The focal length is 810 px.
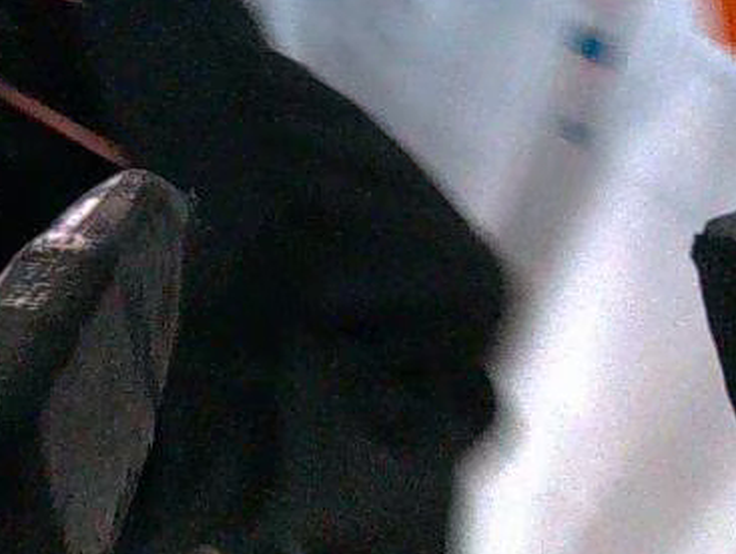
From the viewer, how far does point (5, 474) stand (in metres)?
0.062

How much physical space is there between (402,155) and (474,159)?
13.7 cm

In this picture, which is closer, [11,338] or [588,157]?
[11,338]

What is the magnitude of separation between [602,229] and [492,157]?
6.5 cm

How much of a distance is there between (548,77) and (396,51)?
0.258 ft

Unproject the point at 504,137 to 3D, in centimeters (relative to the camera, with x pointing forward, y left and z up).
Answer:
(38.3, -6.5, 6.6)

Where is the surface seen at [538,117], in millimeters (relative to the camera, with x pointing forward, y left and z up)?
(371, -79, 73)

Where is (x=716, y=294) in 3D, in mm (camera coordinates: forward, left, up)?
(100, -43, -2)

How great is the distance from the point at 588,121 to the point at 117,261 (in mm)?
310

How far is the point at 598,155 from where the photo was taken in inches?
13.96

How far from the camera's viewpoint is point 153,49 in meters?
0.255

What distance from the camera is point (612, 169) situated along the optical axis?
1.149ft

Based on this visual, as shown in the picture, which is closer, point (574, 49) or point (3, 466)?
point (3, 466)

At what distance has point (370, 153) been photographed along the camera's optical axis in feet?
0.853

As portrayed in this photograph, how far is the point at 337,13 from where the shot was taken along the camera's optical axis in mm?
403

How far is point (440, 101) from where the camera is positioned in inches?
15.49

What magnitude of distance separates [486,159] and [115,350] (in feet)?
1.086

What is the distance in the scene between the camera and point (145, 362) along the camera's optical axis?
0.284 feet

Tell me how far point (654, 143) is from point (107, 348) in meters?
0.305

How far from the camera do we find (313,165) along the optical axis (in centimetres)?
26.0
